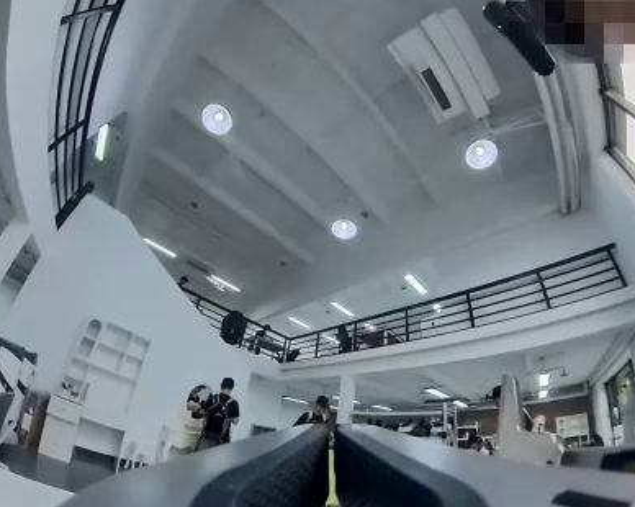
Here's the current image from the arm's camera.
- Along the viewing direction, how far away is the point at (270, 259)? Report lengths in m. Digits only.
= 7.89
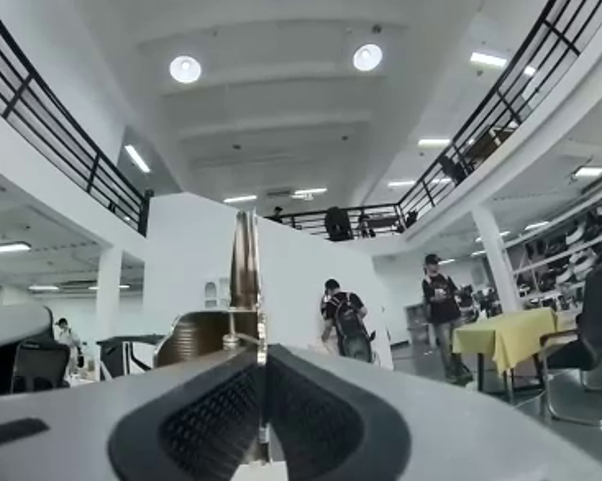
- Along the viewing direction, how far away is the point at (187, 161)? Report lengths in m. Digits only.
= 6.64
